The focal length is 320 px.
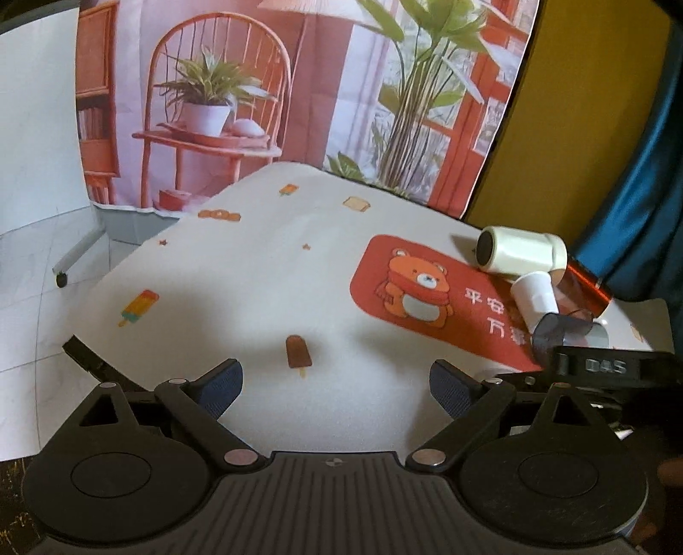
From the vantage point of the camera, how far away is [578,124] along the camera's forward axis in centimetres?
43.9

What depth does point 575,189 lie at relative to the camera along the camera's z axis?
0.495m

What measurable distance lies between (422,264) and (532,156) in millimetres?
426

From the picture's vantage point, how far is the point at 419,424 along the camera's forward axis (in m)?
0.244

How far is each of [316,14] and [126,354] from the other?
2.297ft

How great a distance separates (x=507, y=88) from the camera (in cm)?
53.7

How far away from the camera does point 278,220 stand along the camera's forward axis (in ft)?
1.399

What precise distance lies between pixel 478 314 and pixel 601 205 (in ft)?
1.291

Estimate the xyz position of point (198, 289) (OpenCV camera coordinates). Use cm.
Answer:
(-13.8, 0.2, 30.3)

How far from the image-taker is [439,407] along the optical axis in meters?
0.259

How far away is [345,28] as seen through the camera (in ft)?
1.674

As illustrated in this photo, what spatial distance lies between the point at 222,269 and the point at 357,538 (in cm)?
32.5

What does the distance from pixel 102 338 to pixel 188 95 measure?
0.681 metres

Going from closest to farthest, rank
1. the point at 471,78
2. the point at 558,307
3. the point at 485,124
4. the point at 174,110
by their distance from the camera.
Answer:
1. the point at 558,307
2. the point at 471,78
3. the point at 485,124
4. the point at 174,110

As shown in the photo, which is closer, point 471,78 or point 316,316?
point 316,316

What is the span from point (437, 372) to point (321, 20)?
70.8cm

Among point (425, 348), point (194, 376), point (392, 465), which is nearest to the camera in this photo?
point (392, 465)

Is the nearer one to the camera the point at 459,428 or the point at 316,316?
the point at 459,428

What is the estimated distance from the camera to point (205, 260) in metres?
0.337

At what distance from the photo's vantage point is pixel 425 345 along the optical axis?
31.3 centimetres

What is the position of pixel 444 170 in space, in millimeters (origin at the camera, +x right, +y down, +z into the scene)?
(261, -279, 694)

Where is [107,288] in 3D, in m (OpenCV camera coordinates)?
(-0.237, 0.001, 0.272)

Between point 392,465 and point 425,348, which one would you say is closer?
point 392,465
